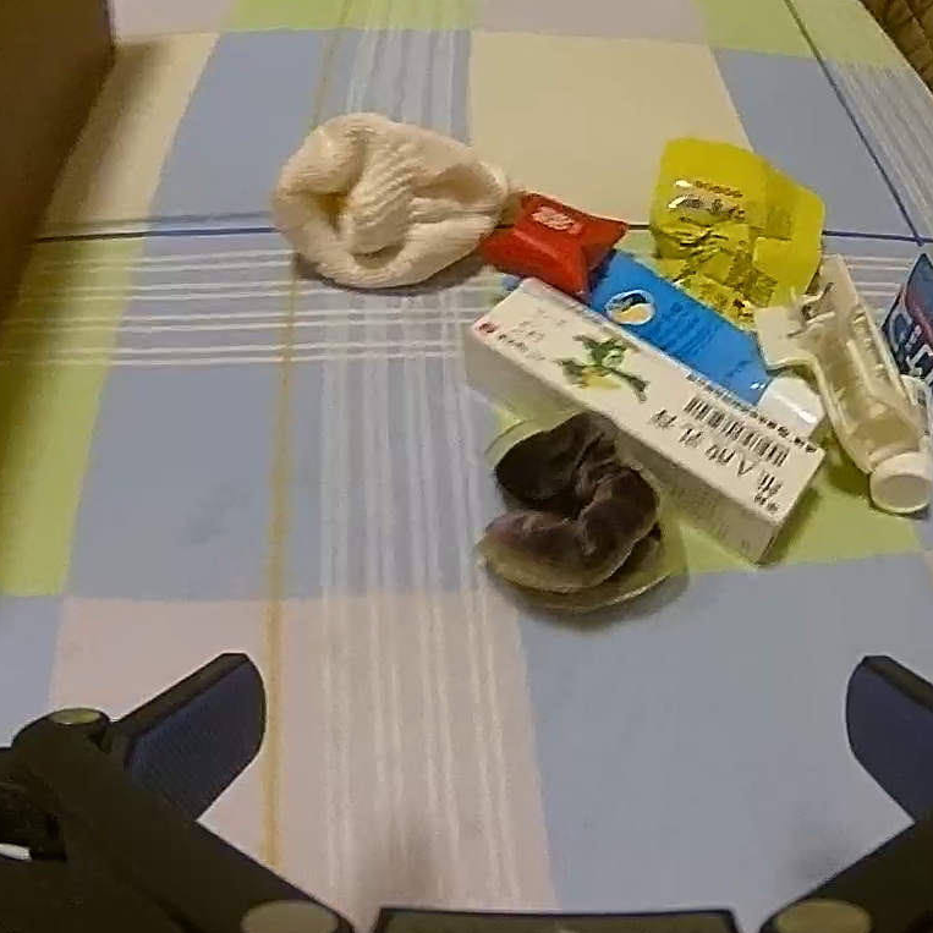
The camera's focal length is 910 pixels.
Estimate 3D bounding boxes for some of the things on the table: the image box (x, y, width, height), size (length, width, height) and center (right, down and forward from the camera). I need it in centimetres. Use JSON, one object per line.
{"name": "dark brown scrunchie", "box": [481, 413, 178, 180], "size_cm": [5.0, 4.7, 3.8], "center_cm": [3.1, 1.9, 27.4]}
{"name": "red snack packet", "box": [477, 192, 150, 105], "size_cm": [4.9, 4.2, 3.2], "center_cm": [3.3, -8.3, 34.9]}

